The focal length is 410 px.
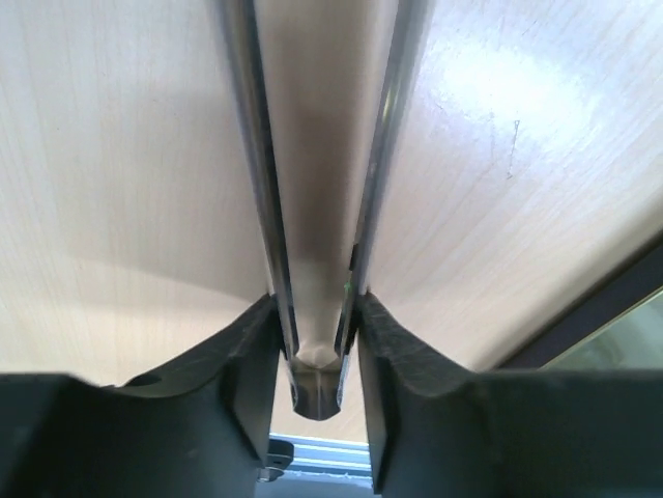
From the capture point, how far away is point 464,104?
0.093 meters

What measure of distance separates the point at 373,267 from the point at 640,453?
106 mm

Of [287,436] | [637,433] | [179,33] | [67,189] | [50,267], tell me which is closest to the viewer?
[637,433]

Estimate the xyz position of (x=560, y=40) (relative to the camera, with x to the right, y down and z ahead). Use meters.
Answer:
(0.047, -0.044, 0.082)

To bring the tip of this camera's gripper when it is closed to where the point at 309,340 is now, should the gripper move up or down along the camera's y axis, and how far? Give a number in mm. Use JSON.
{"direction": "down", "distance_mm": 19}

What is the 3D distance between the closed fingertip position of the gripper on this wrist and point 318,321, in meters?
0.012

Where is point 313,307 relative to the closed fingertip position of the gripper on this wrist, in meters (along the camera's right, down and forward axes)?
(-0.002, 0.003, 0.001)

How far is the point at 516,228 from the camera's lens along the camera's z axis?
0.122m

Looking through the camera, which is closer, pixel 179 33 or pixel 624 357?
pixel 179 33

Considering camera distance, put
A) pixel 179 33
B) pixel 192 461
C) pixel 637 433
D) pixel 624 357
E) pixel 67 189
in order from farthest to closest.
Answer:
1. pixel 624 357
2. pixel 67 189
3. pixel 179 33
4. pixel 192 461
5. pixel 637 433

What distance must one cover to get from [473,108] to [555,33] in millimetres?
21

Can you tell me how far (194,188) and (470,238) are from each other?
83 millimetres

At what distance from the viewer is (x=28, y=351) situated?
7.01 inches

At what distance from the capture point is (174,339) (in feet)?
0.558

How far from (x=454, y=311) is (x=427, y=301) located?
0.044 feet

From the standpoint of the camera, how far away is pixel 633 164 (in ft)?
0.343

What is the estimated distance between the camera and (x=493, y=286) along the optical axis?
143mm

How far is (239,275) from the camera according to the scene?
0.138 meters

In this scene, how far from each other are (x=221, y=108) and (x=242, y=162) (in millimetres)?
15

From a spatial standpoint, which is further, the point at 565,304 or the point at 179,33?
the point at 565,304

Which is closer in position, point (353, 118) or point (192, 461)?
point (192, 461)

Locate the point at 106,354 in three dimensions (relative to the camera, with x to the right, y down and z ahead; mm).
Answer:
(-102, 45, 180)

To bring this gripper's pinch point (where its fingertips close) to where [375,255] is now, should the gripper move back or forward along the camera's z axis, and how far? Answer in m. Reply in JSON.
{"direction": "back", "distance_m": 0.019}

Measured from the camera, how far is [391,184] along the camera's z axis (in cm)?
11.0

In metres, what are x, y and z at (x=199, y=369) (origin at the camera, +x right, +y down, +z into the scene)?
(-0.026, 0.022, 0.079)

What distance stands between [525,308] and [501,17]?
0.107 meters

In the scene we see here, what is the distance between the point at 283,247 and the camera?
12.6 centimetres
